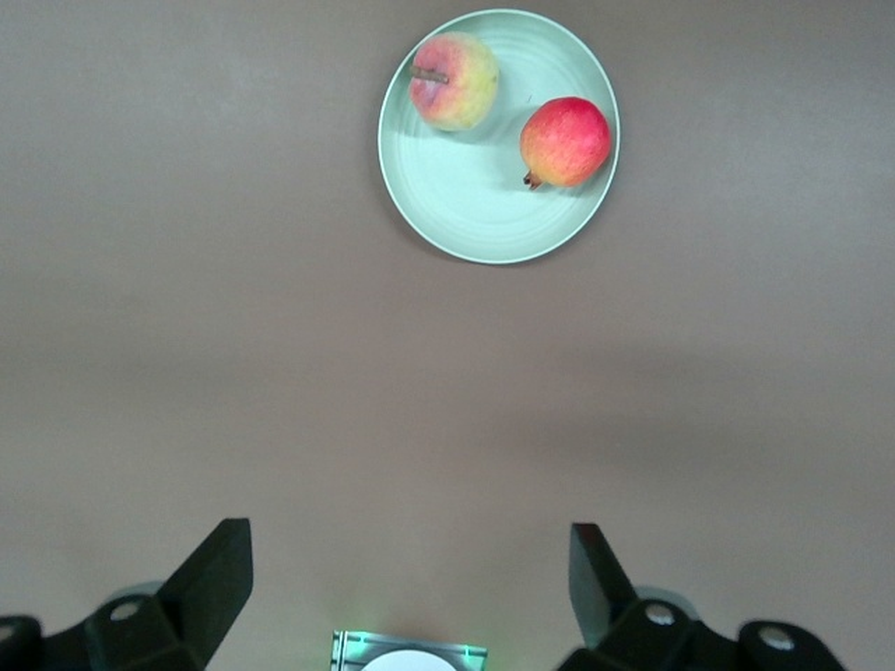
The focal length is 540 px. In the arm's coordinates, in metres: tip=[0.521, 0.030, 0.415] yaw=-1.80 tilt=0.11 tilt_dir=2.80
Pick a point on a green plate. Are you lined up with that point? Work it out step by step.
Green plate: pixel (455, 185)
Where the gripper would land: (441, 304)
Offset right in the picture ~ 0.015 m
Offset up in the picture ~ 0.121 m
Picture right, in the arm's axes = (cos(yaw), sin(yaw)) = (cos(-1.80), sin(-1.80)) = (-0.227, -0.974)
Picture up, in the arm's axes = (-sin(yaw), cos(yaw)) = (0.974, -0.227)
Move = offset right * picture right + offset up * picture up = 0.015 * (-0.227, -0.974) + 0.121 * (0.974, -0.227) = (0.114, -0.042) m
Goal = tip + move = (0.521, 0.030) + (0.114, -0.042) = (0.635, -0.012) m
Length of the move = sqrt(0.114**2 + (-0.042)**2) = 0.121 m
Lined up (within 0.02 m)? 0.121 >= 0.02, so no
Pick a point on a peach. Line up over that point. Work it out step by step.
Peach: pixel (455, 69)
Where the gripper would land: (441, 304)
Offset right in the picture ~ 0.016 m
Offset up in the picture ~ 0.213 m
Picture right, in the arm's axes = (cos(yaw), sin(yaw)) = (cos(-1.80), sin(-1.80)) = (-0.227, -0.974)
Picture up, in the arm's axes = (-sin(yaw), cos(yaw)) = (0.974, -0.227)
Move = offset right * picture right + offset up * picture up = 0.016 * (-0.227, -0.974) + 0.213 * (0.974, -0.227) = (0.204, -0.064) m
Goal = tip + move = (0.521, 0.030) + (0.204, -0.064) = (0.725, -0.034) m
Length of the move = sqrt(0.204**2 + (-0.064)**2) = 0.214 m
Lined up before moving (within 0.02 m)? 0.214 >= 0.02, so no
